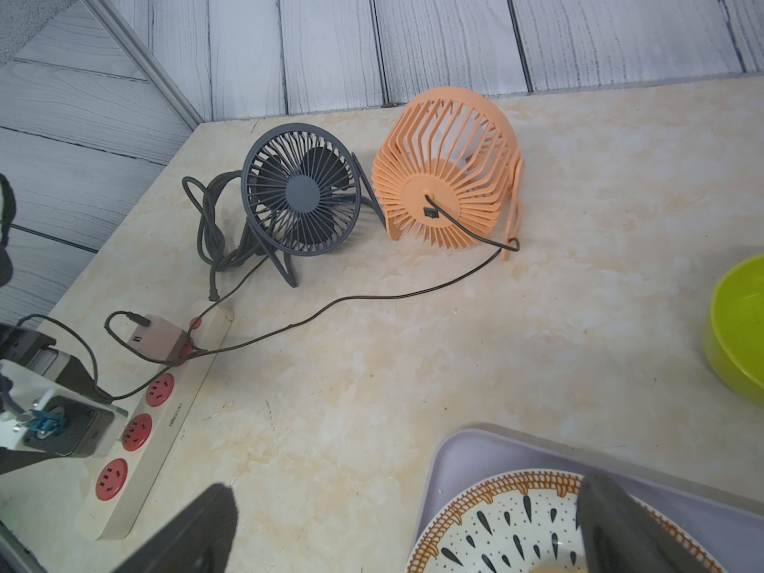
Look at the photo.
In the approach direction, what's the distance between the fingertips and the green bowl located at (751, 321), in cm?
15.2 centimetres from the fingertips.

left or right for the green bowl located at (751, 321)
From what I can see, right.

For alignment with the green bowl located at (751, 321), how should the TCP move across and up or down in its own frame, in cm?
To center the green bowl located at (751, 321) on the tool axis, the gripper moves 26.9 centimetres right and 2.9 centimetres down.

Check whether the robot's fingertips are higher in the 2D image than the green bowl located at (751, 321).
No.

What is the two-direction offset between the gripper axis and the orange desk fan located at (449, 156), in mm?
The in-plane displacement from the gripper axis to the orange desk fan located at (449, 156) amounts to 50 millimetres right and 71 millimetres up.

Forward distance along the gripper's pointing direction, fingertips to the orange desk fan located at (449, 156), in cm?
That'd be 25.7 centimetres.

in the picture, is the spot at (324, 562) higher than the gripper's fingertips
No.

